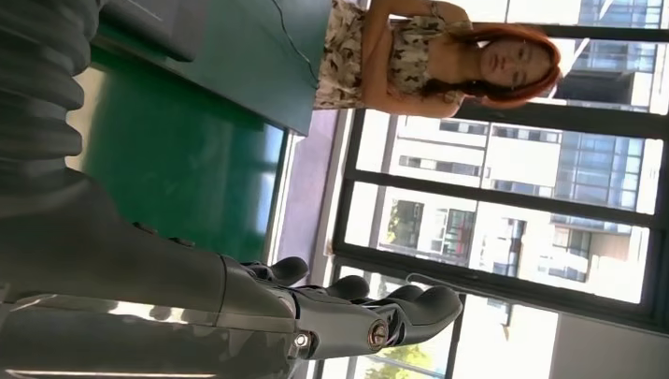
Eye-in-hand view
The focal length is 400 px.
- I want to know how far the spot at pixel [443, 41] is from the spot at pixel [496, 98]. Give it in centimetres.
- 21.3cm
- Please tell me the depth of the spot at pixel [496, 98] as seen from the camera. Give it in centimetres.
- 106.5cm
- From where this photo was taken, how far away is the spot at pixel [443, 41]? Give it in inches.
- 42.4in
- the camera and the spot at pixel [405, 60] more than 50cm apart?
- yes
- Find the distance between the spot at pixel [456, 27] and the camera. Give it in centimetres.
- 107.3cm
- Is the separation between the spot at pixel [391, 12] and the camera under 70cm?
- no
